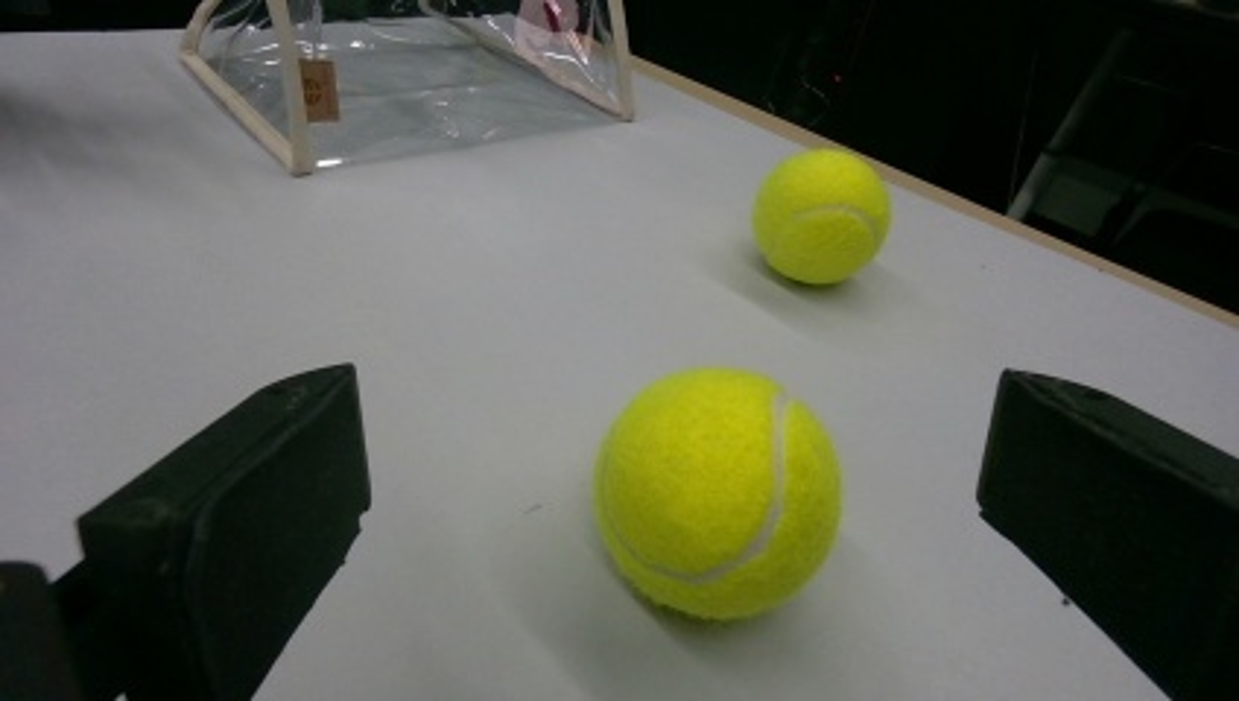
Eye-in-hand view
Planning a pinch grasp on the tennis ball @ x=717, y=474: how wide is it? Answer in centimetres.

6.2 centimeters

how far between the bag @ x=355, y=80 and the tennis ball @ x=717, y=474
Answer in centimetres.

45.3 centimeters

